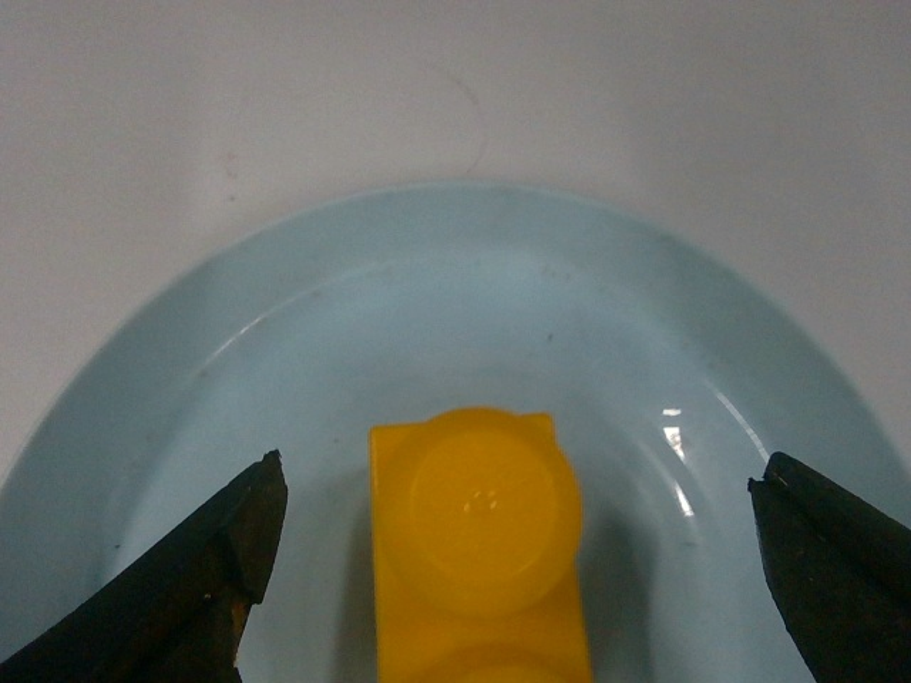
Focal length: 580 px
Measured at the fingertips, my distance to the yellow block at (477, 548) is 1 in.
